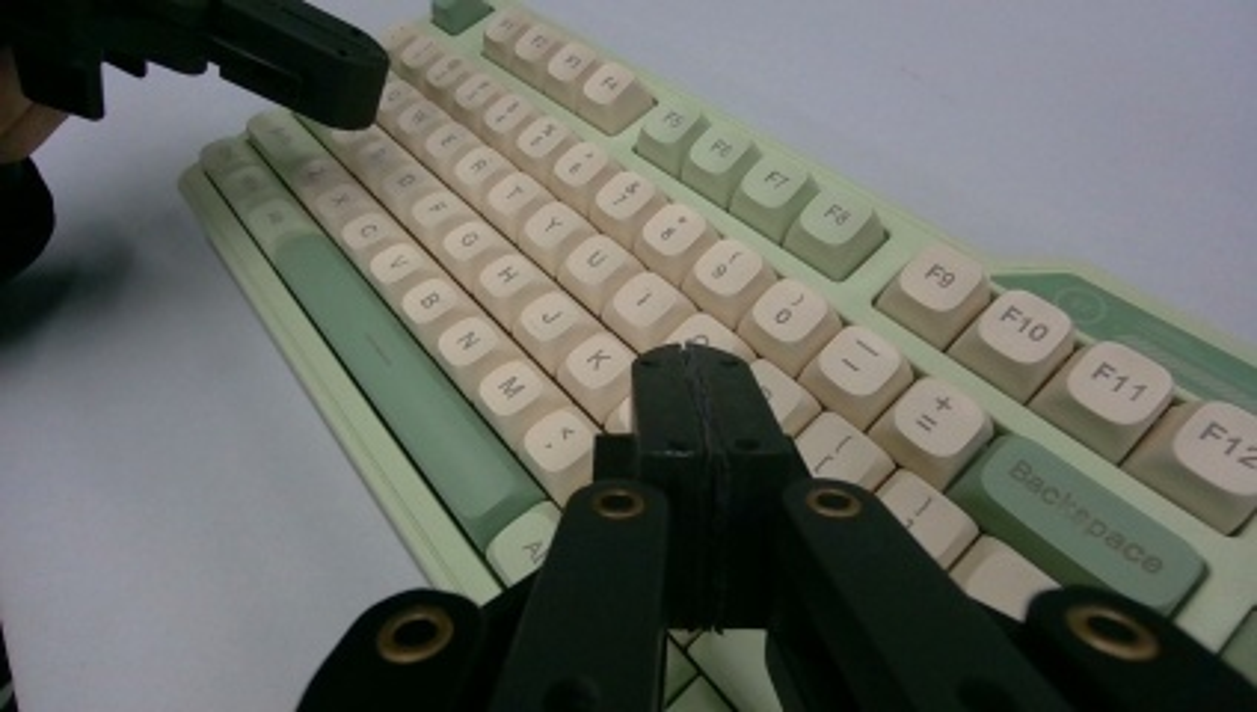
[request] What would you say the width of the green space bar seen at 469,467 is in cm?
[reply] It's about 1.7cm across.
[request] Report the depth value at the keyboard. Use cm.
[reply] 17.5cm or so.
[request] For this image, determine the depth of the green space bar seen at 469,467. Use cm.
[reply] The green space bar seen at 469,467 sits about 14.1cm away.
